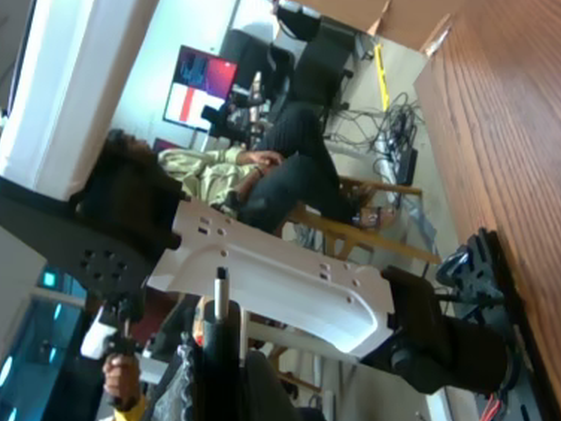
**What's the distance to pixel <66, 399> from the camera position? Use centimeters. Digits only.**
377.6

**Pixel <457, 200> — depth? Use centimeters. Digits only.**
66.4

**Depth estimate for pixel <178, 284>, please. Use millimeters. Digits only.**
340

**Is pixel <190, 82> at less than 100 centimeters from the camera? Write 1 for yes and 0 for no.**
0

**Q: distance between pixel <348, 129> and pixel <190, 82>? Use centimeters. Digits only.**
117.1

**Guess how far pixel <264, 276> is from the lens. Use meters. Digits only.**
0.365

